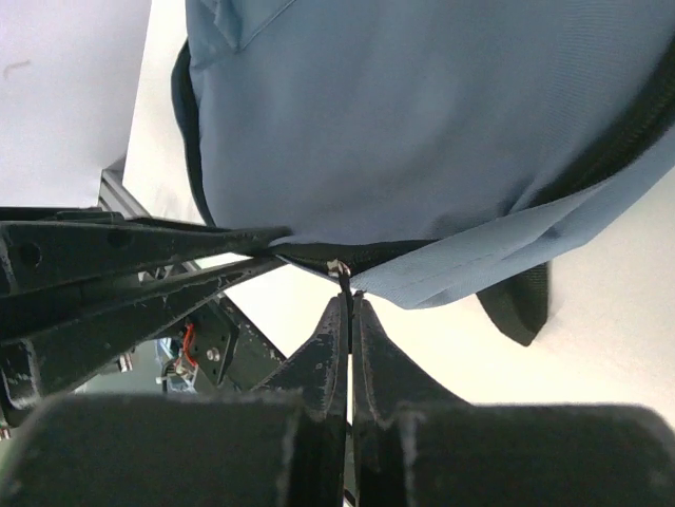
Question: Determine the distance from pixel (339,73) to pixel (316,50). [cm] Round it. Tell me briefly.
Answer: approx 2 cm

Question: Depth of pixel (200,286) from the viewer? [cm] Round it. Tell me briefly.
Answer: Pixel (200,286) sits about 19 cm away.

Question: What's the distance from my viewpoint to pixel (632,395)? [cm] Round it. Tell me briefly.
Answer: 20 cm.

Question: How far does pixel (231,389) lie from the point of view of this shot? [cm] Round it. Tell me briefly.
Answer: The depth is 44 cm.

Question: Guess how far pixel (27,136) is from the lens. [cm] Round it. Tell me briefly.
Answer: Estimated at 61 cm.

Question: Which is closer to where the photo was taken from, pixel (42,25) or pixel (316,50)? Tell me briefly.
Answer: Pixel (316,50) is nearer.

Question: how far is pixel (632,395) from pixel (42,25) in real life
[cm] Round it. Tell me briefly.
Answer: Best guess: 70 cm.

Question: Quick one: depth of pixel (339,73)? [cm] Round it. Tell me briefly.
Answer: Close to 26 cm.

